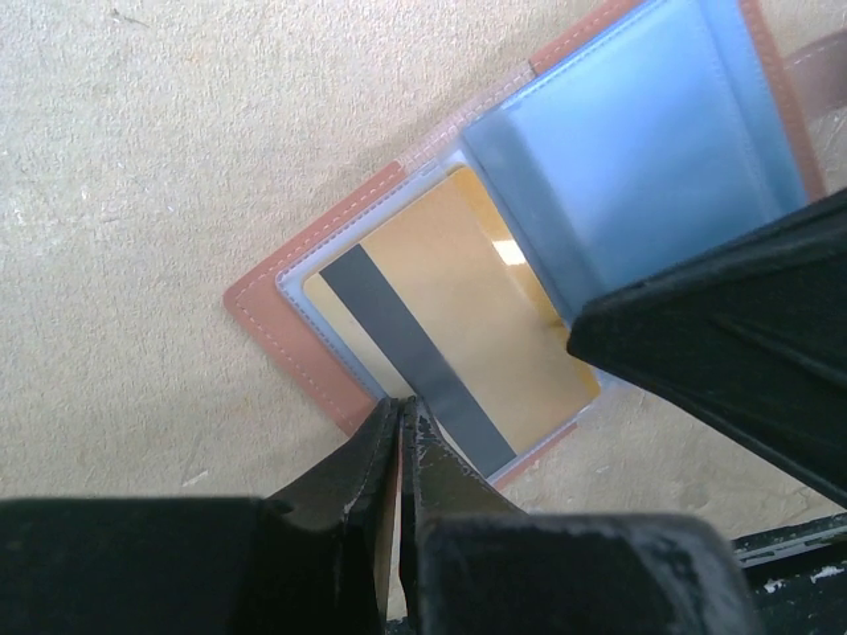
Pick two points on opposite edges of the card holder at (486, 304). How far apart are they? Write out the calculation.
Real span ≈ 17.7 cm
Edge pixels: (329, 414), (780, 65)
Apparent span = sqrt((780 - 329)^2 + (414 - 65)^2) = 570 px
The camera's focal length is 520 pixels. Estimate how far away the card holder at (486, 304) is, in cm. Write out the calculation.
Depth = focal length * real span / apparent span = 520 * 17.7 / 570 = 16.1 cm
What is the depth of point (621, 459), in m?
0.18
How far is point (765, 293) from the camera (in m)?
0.10
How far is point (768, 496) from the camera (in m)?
0.20
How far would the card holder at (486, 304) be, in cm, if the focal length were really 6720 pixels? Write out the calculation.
Depth = focal length * real span / apparent span = 6720 * 17.7 / 570 = 208.7 cm
